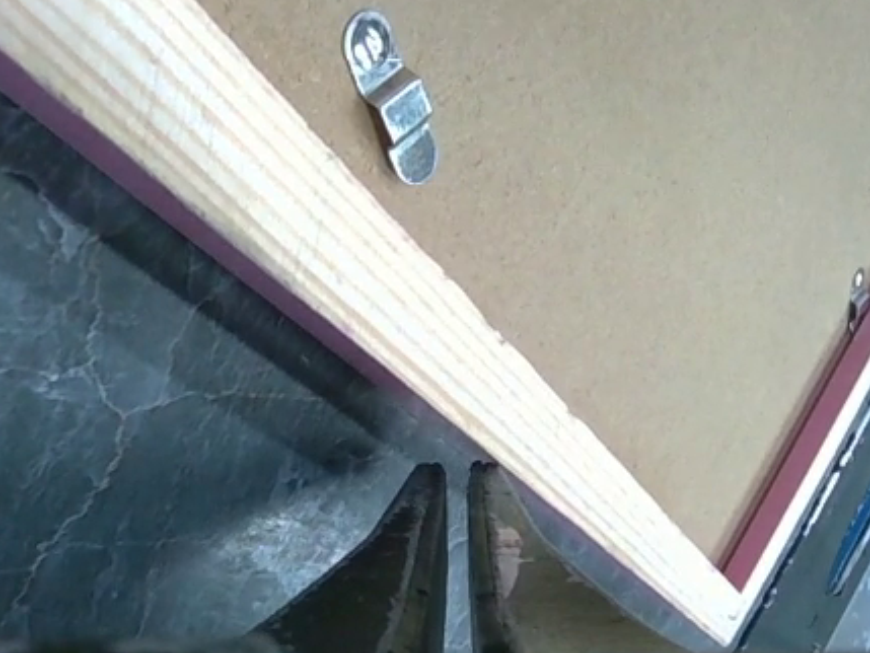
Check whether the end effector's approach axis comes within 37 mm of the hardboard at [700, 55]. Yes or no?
No.
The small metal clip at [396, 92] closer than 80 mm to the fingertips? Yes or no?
Yes.
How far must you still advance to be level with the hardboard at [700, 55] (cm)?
7.4 cm.
